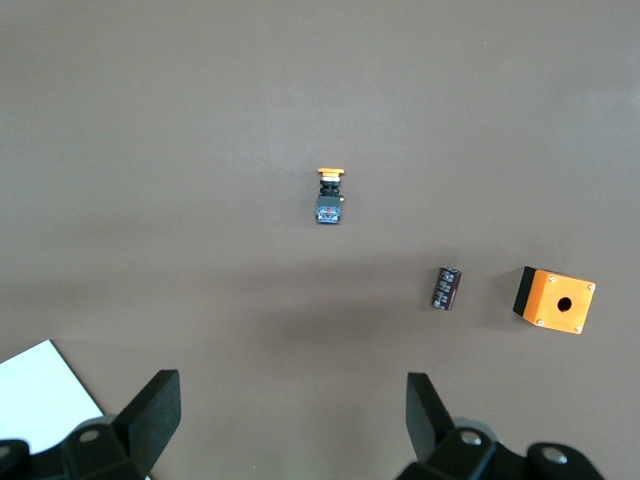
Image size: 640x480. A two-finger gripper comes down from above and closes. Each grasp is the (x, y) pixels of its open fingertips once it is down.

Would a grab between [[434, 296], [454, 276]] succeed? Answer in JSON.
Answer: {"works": false, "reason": "too_narrow"}

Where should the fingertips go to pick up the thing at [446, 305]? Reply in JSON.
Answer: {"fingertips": [[426, 279], [462, 292]]}

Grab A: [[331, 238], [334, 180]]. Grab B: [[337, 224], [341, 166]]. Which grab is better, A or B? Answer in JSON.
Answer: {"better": "B", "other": "finger_hits_object"}

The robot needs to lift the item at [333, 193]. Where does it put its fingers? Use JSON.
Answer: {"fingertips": [[312, 193], [348, 197]]}

